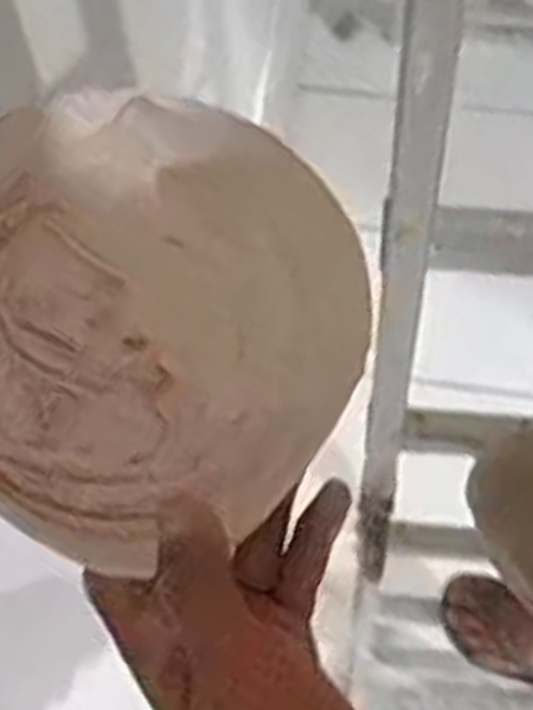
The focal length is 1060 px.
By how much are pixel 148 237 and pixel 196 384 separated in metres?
0.069

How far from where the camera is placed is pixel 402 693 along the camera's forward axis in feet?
6.079

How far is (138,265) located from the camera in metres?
0.449

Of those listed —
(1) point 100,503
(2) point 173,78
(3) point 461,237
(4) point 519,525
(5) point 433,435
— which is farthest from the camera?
(2) point 173,78

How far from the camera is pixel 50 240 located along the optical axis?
44.1cm

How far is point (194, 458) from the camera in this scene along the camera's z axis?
1.382 feet

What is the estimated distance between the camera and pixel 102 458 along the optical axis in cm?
41.9

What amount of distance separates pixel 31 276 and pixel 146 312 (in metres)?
0.048

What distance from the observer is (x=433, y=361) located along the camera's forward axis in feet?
6.930

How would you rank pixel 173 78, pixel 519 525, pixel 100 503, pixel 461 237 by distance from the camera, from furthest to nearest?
pixel 173 78 > pixel 519 525 > pixel 461 237 > pixel 100 503

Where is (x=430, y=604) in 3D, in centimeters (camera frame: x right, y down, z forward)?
(20.3, 30.5, 134.1)

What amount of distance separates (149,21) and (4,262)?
2.550 feet

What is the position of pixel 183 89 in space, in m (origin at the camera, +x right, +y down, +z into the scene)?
(-0.101, -0.319, 1.264)

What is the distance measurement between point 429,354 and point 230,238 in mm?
1689

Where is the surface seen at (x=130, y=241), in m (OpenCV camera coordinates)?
(-0.057, -0.048, 0.451)

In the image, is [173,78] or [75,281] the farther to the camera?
[173,78]

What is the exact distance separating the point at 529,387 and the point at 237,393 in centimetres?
176.2

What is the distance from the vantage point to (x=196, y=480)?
41.8 centimetres

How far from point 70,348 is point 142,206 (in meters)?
0.069

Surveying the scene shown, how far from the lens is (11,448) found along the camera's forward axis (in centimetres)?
41.2

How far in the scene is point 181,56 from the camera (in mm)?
1228

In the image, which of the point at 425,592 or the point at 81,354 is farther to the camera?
the point at 425,592

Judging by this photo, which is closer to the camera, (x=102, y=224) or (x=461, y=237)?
(x=102, y=224)
